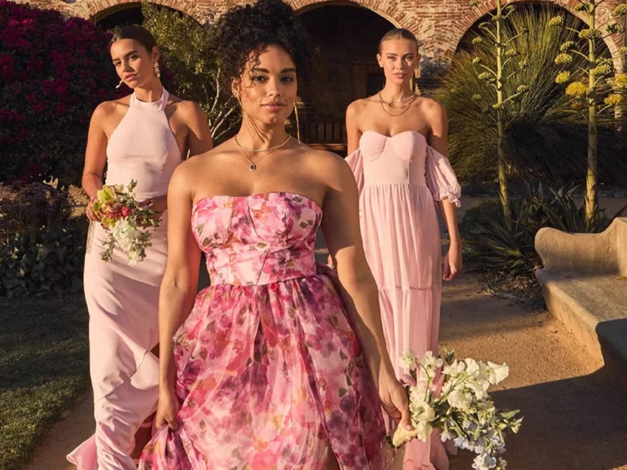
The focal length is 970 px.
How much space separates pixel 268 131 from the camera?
114 inches

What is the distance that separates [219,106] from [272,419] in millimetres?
17200

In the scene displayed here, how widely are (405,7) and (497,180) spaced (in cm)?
512

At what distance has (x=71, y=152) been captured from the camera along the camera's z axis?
442 inches

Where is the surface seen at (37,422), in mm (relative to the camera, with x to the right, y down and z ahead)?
(-1634, 1106, 5703)

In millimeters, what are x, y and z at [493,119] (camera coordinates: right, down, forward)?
(2991, -1914, 16109)

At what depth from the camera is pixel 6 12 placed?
11.7 meters

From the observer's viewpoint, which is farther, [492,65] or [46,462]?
[492,65]

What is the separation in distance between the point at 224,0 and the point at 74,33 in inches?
328

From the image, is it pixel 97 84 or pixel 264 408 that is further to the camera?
pixel 97 84

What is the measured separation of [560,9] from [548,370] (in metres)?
14.7

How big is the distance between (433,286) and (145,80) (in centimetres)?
174

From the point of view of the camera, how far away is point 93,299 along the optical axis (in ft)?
14.9

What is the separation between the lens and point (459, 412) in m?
2.66

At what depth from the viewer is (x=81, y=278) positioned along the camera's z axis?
31.9ft

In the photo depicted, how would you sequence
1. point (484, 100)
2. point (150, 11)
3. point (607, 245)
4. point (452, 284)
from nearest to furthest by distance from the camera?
1. point (607, 245)
2. point (452, 284)
3. point (484, 100)
4. point (150, 11)

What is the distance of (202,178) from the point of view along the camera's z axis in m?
2.85

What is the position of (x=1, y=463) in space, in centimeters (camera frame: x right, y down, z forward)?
(-164, 121, 508)

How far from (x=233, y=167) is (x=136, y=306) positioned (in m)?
1.89

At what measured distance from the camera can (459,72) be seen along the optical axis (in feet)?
57.0

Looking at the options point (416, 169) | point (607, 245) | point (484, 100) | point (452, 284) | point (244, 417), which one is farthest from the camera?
point (484, 100)

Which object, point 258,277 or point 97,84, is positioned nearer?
point 258,277

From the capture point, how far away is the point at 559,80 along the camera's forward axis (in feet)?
28.6
